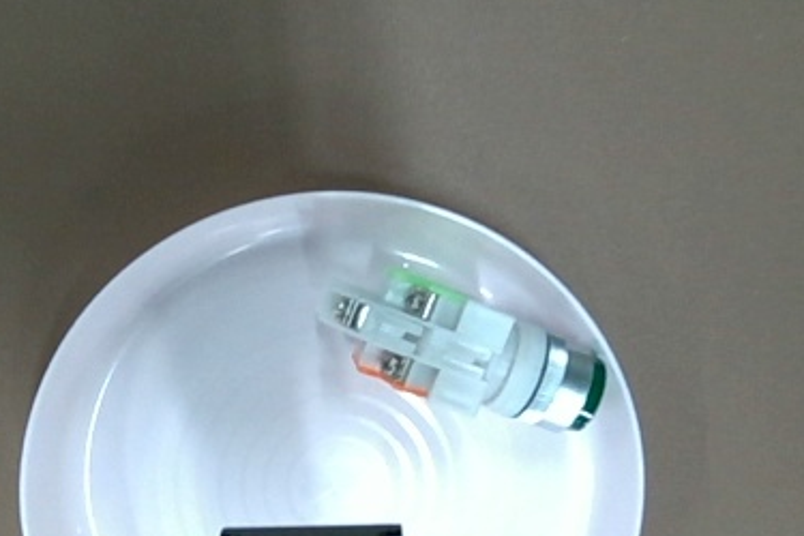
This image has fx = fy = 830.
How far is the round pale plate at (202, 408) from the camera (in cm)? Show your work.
Physical size ≈ 18.0 cm
Edge pixels: (29, 430), (640, 444)
Apparent size = √((640 - 29)² + (444 - 430)²) = 611 px
Distance = focal length × physical size / apparent size = 830 × 18.0 / 611 = 24.5 cm
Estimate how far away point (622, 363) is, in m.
0.261
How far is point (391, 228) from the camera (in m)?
0.236
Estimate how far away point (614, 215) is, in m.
0.253
